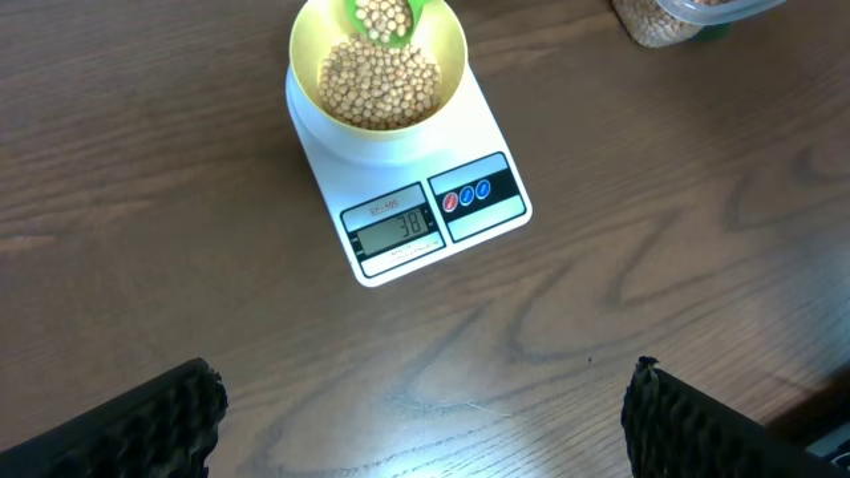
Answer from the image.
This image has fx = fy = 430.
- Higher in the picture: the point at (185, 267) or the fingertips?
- the point at (185, 267)
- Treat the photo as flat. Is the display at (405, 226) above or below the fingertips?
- above
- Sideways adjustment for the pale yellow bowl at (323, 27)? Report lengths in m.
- left: 0.08 m
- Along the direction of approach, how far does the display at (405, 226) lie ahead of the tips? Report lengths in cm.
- 23 cm
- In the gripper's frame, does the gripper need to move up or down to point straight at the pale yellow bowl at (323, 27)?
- up
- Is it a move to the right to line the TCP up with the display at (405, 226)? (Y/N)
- N
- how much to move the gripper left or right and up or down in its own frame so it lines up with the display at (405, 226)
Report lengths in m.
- left: 0.02 m, down: 0.07 m
